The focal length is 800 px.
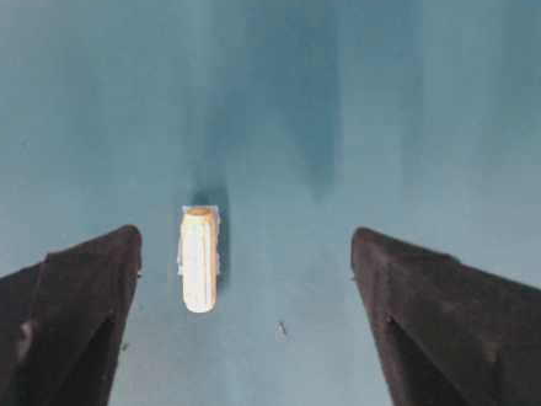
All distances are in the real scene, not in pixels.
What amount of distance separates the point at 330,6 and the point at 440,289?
8.2 centimetres

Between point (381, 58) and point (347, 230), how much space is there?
4.0 cm

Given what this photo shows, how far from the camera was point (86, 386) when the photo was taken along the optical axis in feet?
0.412

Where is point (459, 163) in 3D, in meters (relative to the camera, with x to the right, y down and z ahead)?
(0.043, -0.009, 0.185)

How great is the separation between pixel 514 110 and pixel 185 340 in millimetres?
94

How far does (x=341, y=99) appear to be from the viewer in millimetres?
180

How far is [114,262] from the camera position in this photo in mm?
138

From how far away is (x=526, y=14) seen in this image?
17.6 cm

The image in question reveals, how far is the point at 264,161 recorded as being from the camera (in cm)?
18.4

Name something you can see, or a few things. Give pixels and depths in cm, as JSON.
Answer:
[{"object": "rod", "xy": [198, 260], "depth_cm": 18.3}]

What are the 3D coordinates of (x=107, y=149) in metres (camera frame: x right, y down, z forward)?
(-0.037, -0.012, 0.181)

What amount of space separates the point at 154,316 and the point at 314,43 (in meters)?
0.076

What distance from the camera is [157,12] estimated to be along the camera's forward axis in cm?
17.2

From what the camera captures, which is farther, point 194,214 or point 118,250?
point 194,214

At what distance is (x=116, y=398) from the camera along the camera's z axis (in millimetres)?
201

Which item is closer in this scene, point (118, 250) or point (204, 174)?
point (118, 250)

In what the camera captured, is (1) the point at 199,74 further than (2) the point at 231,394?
No

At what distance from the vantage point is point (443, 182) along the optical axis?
7.34 inches
